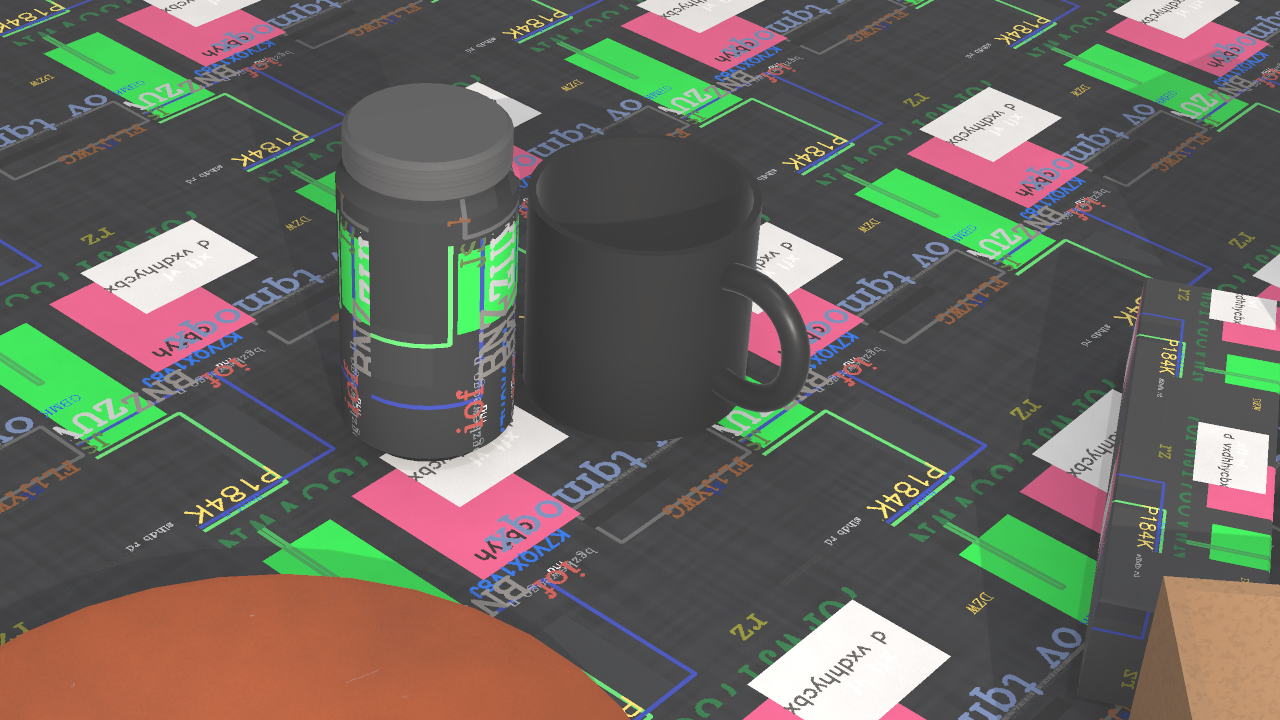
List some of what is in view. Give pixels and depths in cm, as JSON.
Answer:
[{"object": "jar", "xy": [427, 270], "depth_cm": 74.5}]

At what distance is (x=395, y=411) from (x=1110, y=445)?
0.257m

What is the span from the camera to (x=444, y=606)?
0.709m

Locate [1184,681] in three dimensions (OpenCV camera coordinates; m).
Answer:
(0.146, 0.086, 0.618)

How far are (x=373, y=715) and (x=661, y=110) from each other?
0.398 m

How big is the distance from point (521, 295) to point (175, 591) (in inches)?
8.81

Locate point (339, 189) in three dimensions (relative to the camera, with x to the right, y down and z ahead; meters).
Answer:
(-0.098, -0.056, 0.749)

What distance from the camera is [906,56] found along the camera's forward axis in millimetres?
1063

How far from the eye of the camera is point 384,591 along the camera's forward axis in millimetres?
714

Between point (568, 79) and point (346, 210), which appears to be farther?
point (568, 79)

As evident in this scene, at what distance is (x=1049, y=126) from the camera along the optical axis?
1016mm

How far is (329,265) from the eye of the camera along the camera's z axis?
2.937ft

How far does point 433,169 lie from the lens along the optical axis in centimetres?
72.7

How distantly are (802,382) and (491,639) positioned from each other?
15.2cm

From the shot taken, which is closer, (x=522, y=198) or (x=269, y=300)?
(x=269, y=300)

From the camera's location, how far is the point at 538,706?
2.238 feet

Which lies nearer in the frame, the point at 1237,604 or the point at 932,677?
the point at 1237,604

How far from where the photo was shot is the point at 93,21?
1049 millimetres
